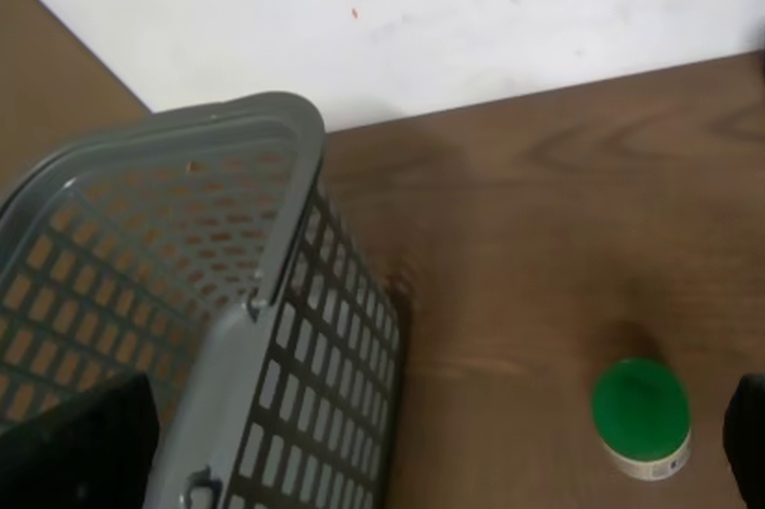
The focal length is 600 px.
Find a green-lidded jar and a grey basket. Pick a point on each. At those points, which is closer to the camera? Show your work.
Green-lidded jar: at (639, 397), depth ≈ 41.6 cm
Grey basket: at (162, 260), depth ≈ 57.8 cm
Compare the depths: 41.6 < 57.8
Closer to the camera: green-lidded jar
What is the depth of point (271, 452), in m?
0.334
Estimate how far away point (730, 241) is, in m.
0.544
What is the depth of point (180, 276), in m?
0.598
